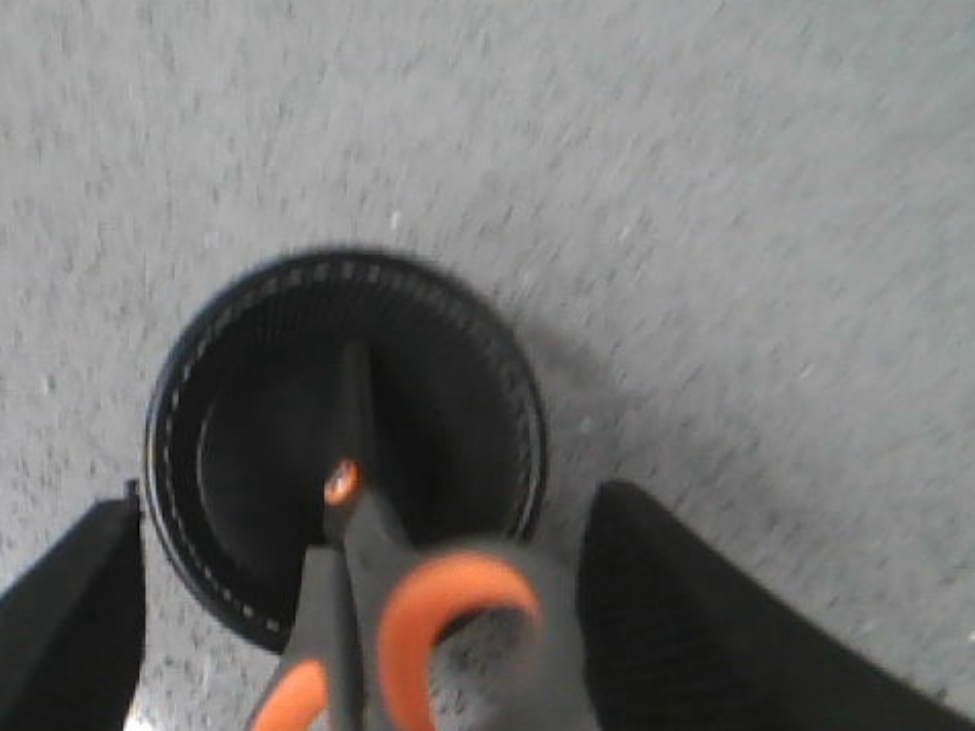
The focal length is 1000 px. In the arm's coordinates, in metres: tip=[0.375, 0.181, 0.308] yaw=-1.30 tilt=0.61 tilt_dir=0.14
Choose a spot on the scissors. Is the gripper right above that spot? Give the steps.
Scissors: pixel (415, 664)
Spot straight below the gripper: (351, 561)
Error right in the image ≈ 0.008 m
Error up in the image ≈ -0.014 m
Image right, in the arm's axes = (cos(yaw), sin(yaw)) = (cos(-1.30), sin(-1.30)) = (0.267, -0.964)
Image up, in the arm's axes = (-sin(yaw), cos(yaw)) = (0.964, 0.267)
Move = error right × image right + error up × image up = 0.008 × (0.267, -0.964) + (-0.014) × (0.964, 0.267) = (-0.011, -0.011) m
New position = tip + move = (0.375, 0.181) + (-0.011, -0.011) = (0.364, 0.170) m
Distance to move = √((-0.011)² + (-0.011)²) = 0.016 m
Lined up (within 0.02 m)? 0.016 < 0.02, so yes
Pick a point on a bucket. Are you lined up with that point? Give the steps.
Bucket: pixel (222, 438)
Spot straight below the gripper: (351, 561)
Error right in the image ≈ -0.025 m
Error up in the image ≈ 0.028 m
Image right, in the arm's axes = (cos(yaw), sin(yaw)) = (cos(-1.30), sin(-1.30)) = (0.267, -0.964)
Image up, in the arm's axes = (-sin(yaw), cos(yaw)) = (0.964, 0.267)
Move = error right × image right + error up × image up = -0.025 × (0.267, -0.964) + 0.028 × (0.964, 0.267) = (0.020, 0.032) m
New position = tip + move = (0.375, 0.181) + (0.020, 0.032) = (0.395, 0.213) m
Distance to move = √(0.020² + 0.032²) = 0.038 m
Lined up (within 0.02 m)? 0.038 ≥ 0.02, so no
